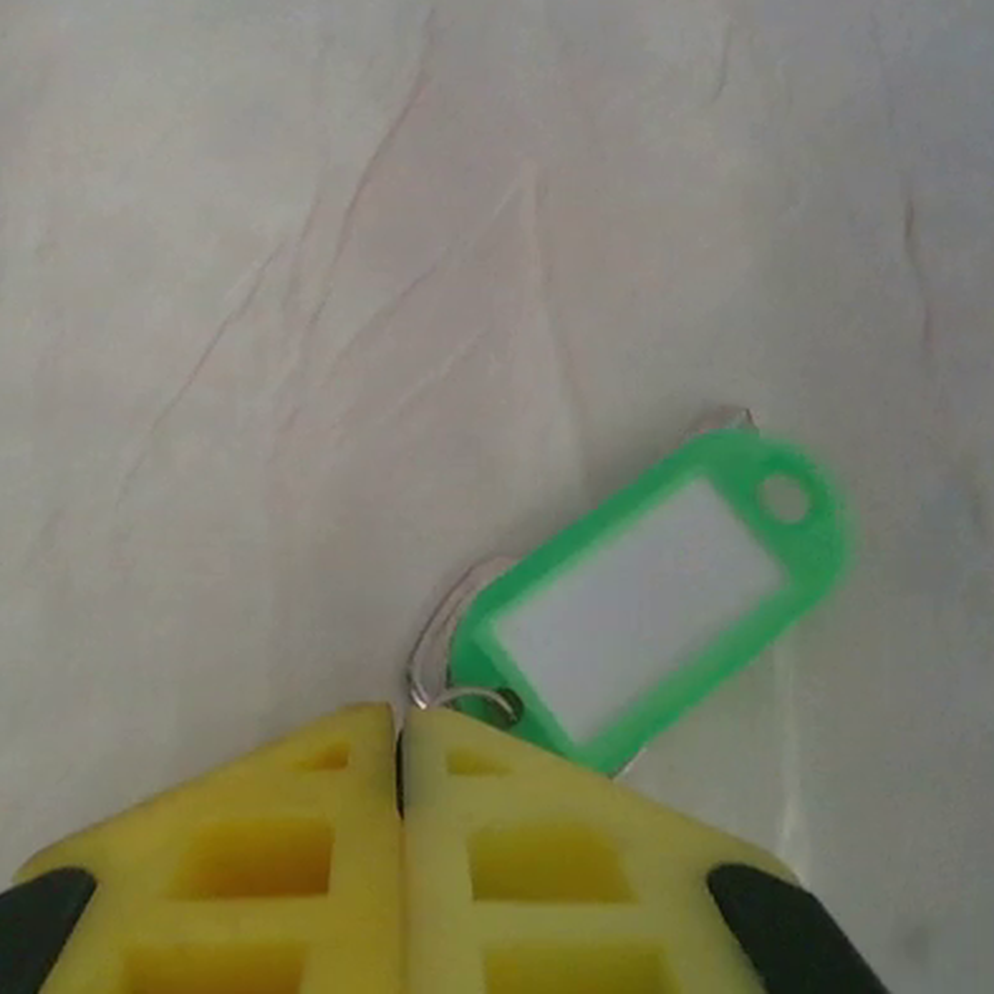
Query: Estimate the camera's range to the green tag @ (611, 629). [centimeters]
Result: That's 10.6 cm.
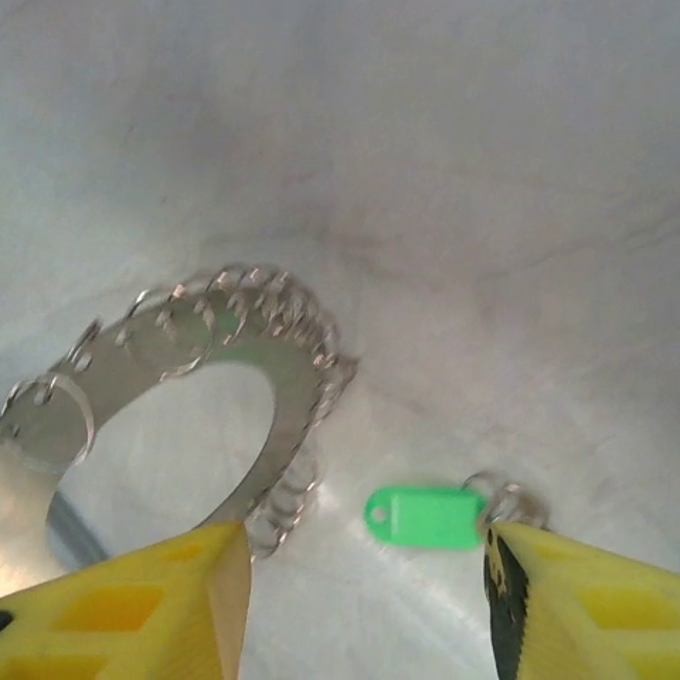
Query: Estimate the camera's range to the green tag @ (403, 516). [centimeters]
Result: That's 21.3 cm.
